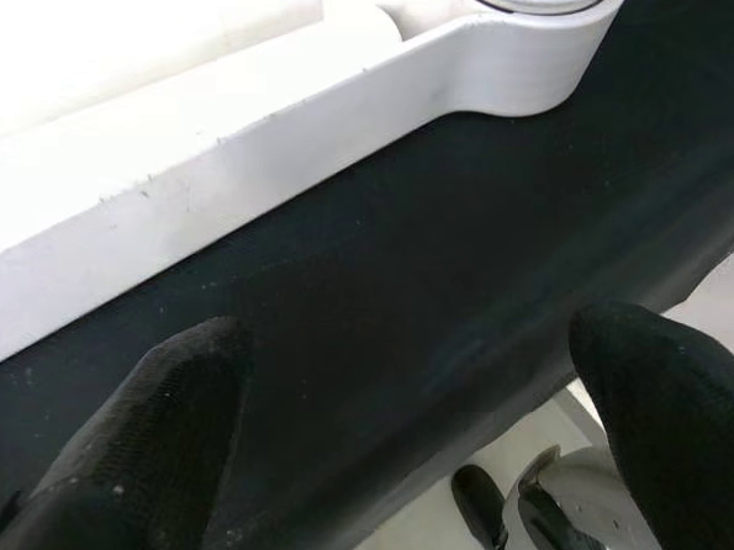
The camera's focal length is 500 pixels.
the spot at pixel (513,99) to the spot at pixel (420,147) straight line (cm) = 4.5
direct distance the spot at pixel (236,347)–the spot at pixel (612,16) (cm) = 18.7
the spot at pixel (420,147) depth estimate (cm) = 21.2
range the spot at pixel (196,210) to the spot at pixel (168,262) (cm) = 2.4
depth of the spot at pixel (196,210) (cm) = 16.7
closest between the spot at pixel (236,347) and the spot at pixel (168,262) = spot at pixel (236,347)
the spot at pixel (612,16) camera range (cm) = 18.7
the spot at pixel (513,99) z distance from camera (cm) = 21.1
